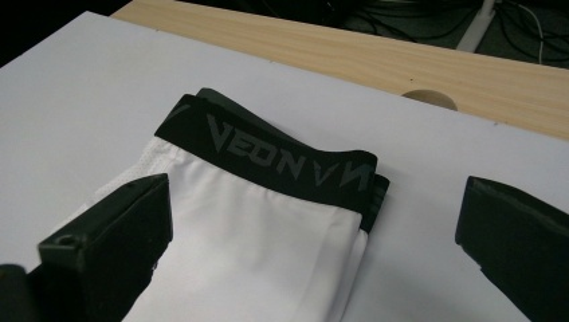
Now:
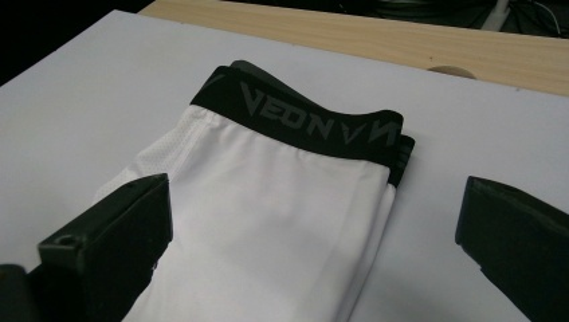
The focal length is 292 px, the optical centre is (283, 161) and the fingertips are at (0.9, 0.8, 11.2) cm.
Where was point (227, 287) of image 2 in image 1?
out of view
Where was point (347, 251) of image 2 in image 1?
[317, 302]
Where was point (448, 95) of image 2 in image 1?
[426, 128]
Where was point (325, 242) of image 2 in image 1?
[294, 291]
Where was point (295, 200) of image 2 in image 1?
[263, 246]
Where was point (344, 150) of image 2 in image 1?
[314, 193]
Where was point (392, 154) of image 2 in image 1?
[364, 199]
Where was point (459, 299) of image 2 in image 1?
out of view
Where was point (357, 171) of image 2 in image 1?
[328, 217]
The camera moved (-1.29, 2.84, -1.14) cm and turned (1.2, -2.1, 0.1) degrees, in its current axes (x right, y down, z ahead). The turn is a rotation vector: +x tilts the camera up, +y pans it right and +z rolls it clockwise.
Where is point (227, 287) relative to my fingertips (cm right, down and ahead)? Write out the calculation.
In image 1: out of view, so can't triangulate
Estimated depth ≈ 16.7 cm
Right of the camera = (x - centre x) * depth / focal length = (227 - 283) * 16.7 / 292 = -3.2 cm
Down from the camera = (y - centre y) * depth / focal length = (287 - 161) * 16.7 / 292 = 7.2 cm
Offset = (right, down, depth) - fingertips = (-3.2, 7.2, 16.7) - (0.9, 0.8, 11.2) = (-4.1, 6.4, 5.5) cm
Between the fingers? no
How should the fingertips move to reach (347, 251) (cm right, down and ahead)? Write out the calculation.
In image 1: (317, 302)
Lens distortion: small
With the camera's turn undone = (317, 302) rotated by (-1.2, 2.1, -0.1) degrees = (329, 310)
Disparity in y = 310 - 251 = 59 px
Pixels from centre = 310 - 161 = 149 px
Depth = (focal length * move down - pixels from centre * move ahead) / disparity = (292 * 2.84 - 149 * (-1.14)) / 59 = (829.28 - (-169.86)) / 59 = 999.14 / 59 = 16.9 cm
Right of the camera = (x - centre x) * depth / focal length = (347 - 283) * 16.9 / 292 = 3.7 cm
Down from the camera = (y - centre y) * depth / focal length = (251 - 161) * 16.9 / 292 = 5.2 cm
Offset = (right, down, depth) - fingertips = (3.7, 5.2, 16.9) - (0.9, 0.8, 11.2) = (2.8, 4.4, 5.7) cm
Between the fingers? no
